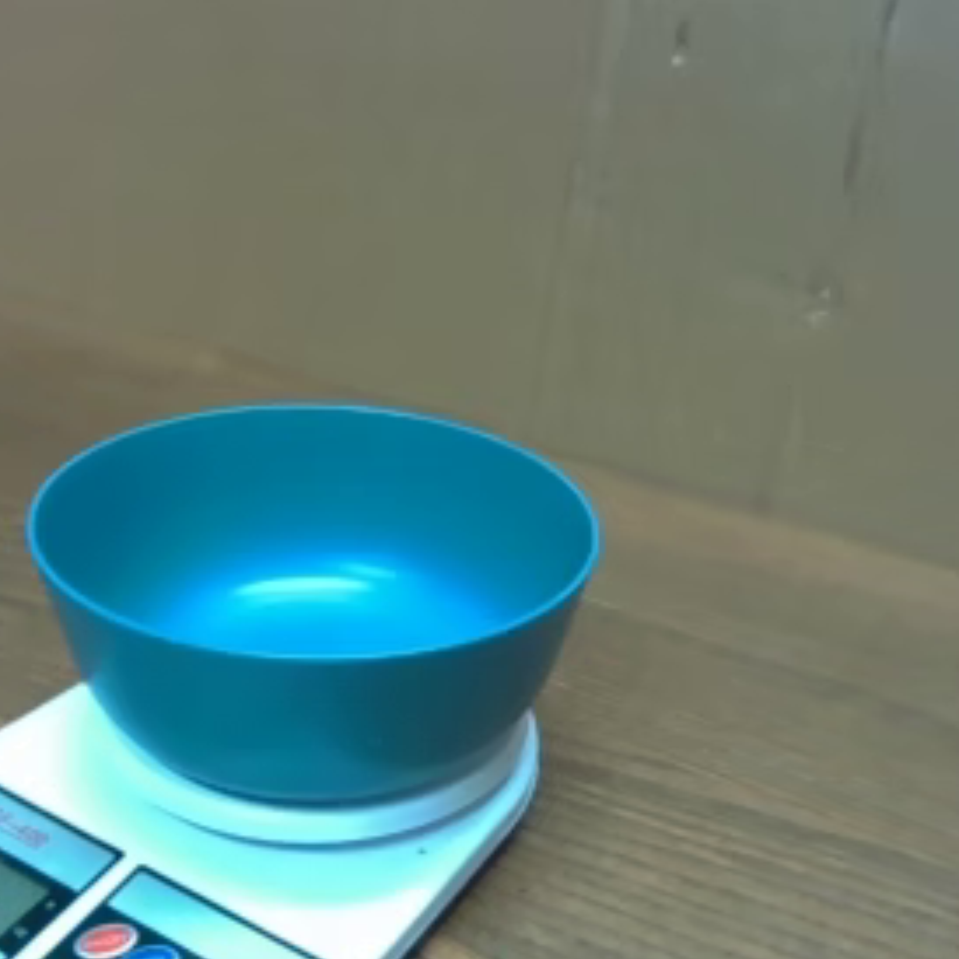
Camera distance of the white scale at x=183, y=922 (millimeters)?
around 305 millimeters
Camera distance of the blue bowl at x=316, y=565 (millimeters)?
around 420 millimeters
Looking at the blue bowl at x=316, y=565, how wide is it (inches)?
around 5.3 inches
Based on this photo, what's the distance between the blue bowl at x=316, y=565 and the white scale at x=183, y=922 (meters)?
around 0.154 meters
